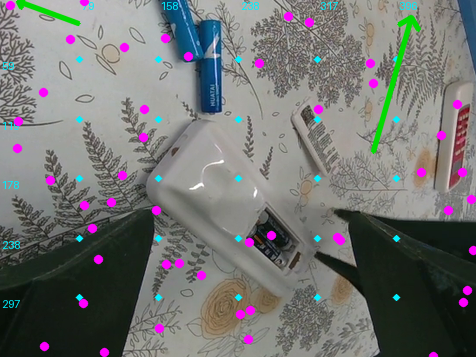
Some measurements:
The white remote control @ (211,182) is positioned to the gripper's left.
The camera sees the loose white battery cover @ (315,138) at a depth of 23.4cm.
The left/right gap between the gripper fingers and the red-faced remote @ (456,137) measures 23.7cm right.
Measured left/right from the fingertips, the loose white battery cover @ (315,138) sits 4.3cm right.
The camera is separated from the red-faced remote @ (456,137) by 39.7cm.
